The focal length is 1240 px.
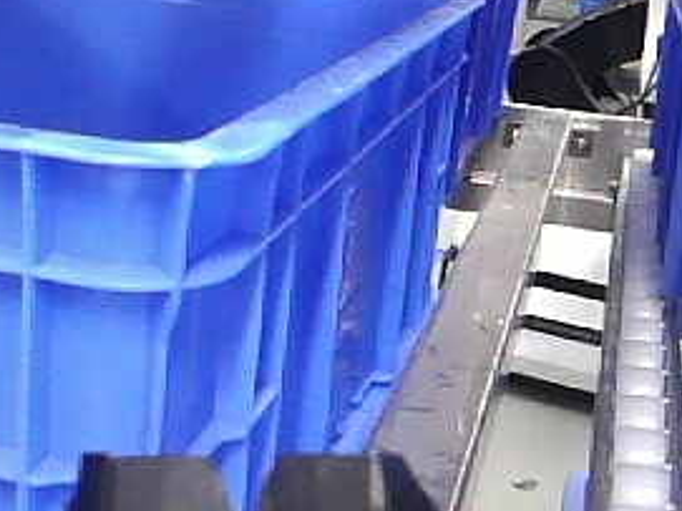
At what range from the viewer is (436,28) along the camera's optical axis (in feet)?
1.64

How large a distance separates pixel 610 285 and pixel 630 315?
0.06 m

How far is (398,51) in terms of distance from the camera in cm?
42.6

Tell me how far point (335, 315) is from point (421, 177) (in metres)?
0.17

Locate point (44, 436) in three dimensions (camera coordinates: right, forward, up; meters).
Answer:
(-0.066, 0.278, -0.041)

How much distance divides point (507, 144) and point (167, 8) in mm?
584

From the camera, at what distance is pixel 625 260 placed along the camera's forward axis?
2.715ft

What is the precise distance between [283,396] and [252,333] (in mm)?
57

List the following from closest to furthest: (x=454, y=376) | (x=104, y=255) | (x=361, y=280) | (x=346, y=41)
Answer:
1. (x=104, y=255)
2. (x=361, y=280)
3. (x=454, y=376)
4. (x=346, y=41)

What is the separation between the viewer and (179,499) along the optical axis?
4.09 inches

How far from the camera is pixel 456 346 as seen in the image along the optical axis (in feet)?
1.88

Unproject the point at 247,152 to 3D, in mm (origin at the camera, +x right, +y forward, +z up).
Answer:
(-19, 262, 22)

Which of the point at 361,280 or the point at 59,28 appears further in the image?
the point at 59,28

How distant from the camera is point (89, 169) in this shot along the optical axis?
25.1 cm

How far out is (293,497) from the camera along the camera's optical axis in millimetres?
105

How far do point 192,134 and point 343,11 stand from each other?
0.11m

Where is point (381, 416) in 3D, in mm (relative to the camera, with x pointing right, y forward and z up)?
(16, 498, -63)

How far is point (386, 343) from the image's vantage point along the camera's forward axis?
556 millimetres

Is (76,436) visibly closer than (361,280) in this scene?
Yes

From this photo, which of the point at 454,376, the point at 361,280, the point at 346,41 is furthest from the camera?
the point at 346,41

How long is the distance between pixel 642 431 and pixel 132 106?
0.32 metres

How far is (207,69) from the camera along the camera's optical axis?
0.68 meters

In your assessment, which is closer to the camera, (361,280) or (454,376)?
(361,280)
